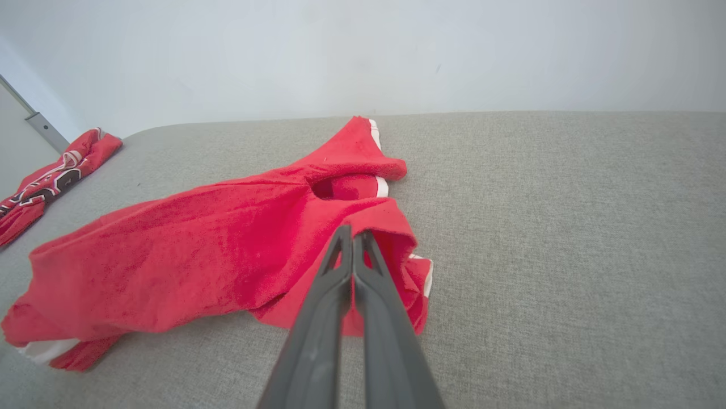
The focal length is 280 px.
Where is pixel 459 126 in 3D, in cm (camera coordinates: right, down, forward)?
(10.0, -10.4, 29.0)

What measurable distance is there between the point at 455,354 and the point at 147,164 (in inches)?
16.69

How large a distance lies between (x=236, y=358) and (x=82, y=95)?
99.8 cm

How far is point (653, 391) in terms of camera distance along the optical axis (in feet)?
0.37

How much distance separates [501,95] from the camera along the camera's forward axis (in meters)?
0.42

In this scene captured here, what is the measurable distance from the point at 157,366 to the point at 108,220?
95 millimetres

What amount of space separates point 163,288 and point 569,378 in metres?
0.21

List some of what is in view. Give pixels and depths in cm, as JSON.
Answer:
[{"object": "red cloth", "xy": [197, 243], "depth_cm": 15.0}]

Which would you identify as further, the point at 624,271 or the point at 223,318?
the point at 223,318

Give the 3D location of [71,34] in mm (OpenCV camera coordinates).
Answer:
(-681, -445, 594)

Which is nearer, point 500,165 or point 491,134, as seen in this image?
point 500,165

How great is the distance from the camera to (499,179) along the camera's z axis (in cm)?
21.4

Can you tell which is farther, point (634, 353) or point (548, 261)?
point (548, 261)

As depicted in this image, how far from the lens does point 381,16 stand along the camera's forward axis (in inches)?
15.69

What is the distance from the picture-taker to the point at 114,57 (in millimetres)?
604

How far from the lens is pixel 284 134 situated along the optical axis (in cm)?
34.8

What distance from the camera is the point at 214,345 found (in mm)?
170

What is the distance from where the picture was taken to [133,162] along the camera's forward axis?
14.88 inches
